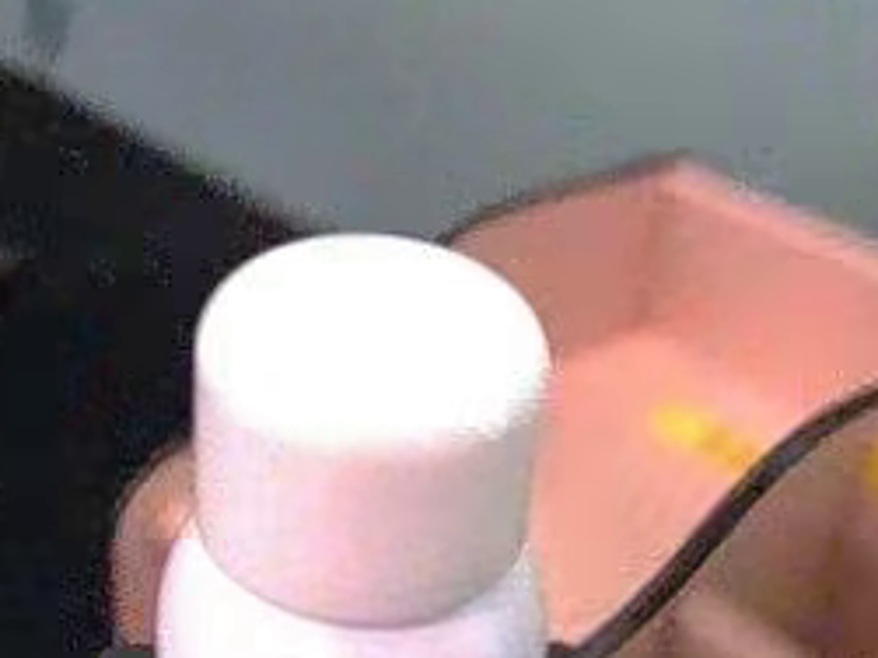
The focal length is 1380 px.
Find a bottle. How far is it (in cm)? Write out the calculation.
Position in the image: (348, 642)
Opposite edges: (159, 614), (544, 619)
Apparent span = sqrt((544 - 159)^2 + (619 - 614)^2) = 385 px
Actual span: about 3.8 cm
Distance from the camera = focal length * actual span / apparent span = 1380 * 3.8 / 385 = 13.6 cm
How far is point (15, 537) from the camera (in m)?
0.46
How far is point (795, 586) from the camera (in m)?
0.30
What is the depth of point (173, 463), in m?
0.34
